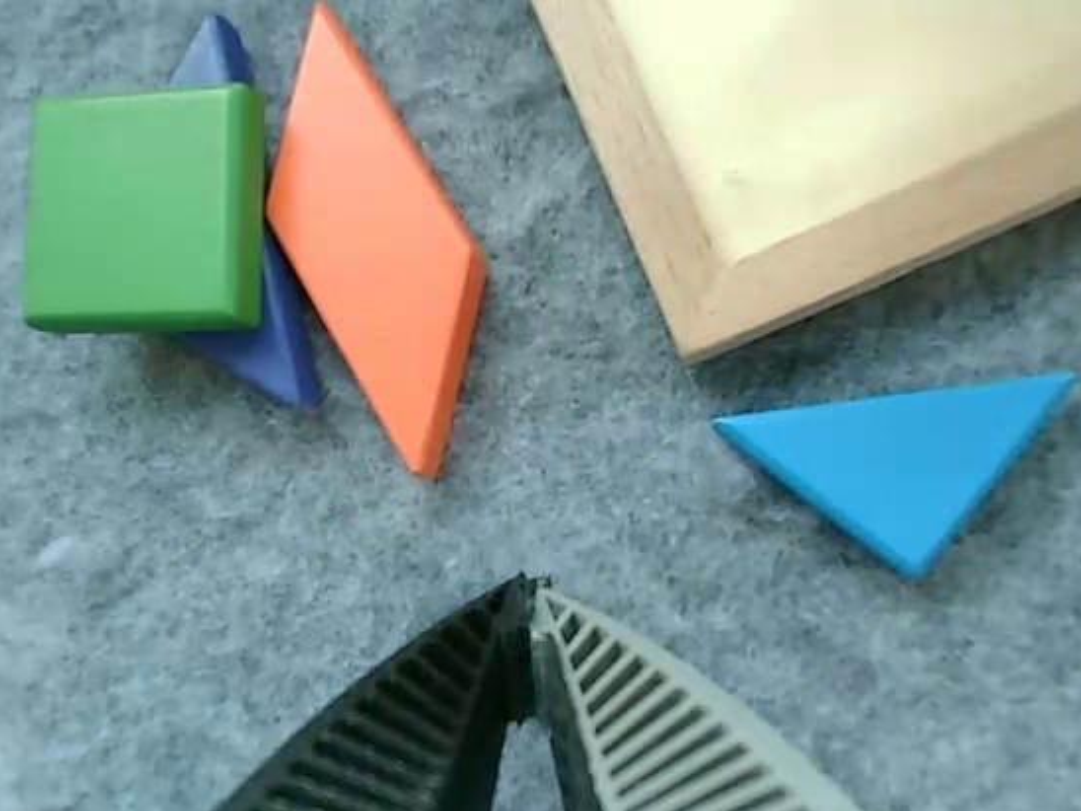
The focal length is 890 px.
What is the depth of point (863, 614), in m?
0.121
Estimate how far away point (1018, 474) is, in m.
0.118
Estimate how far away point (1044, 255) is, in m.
0.118
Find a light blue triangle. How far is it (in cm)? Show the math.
Pixel: (906, 462)
Opposite edges: (893, 395), (917, 575)
Size in pixels = √((917 - 893)² + (575 - 395)²) = 182 px
True size ≈ 2.3 cm
Depth = focal length · true size / size in pixels = 890 · 2.3 / 182 = 11.2 cm
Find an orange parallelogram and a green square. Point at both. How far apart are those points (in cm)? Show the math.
Orange parallelogram: at (375, 237), depth ≈ 12.9 cm
Green square: at (144, 208), depth ≈ 12.7 cm
Difference in the image plane ≈ 3.3 cm
Depth difference = 12.9 - 12.7 = 0.2 cm
Distance = √(difference in the image plane² + depth difference²) = √(3.3² + 0.2²) = 3.3 cm
